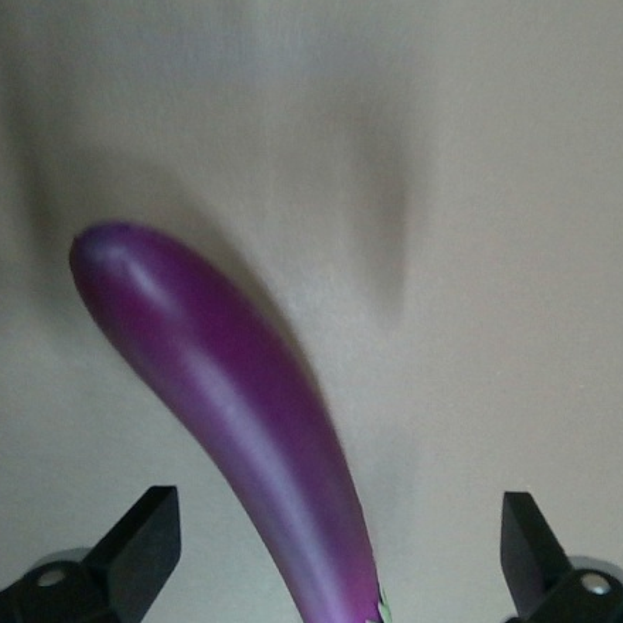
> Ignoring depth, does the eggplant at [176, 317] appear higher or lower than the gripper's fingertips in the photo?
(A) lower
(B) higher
(B) higher
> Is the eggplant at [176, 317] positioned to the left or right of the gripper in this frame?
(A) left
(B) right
(A) left
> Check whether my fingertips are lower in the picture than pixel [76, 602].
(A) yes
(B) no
(B) no
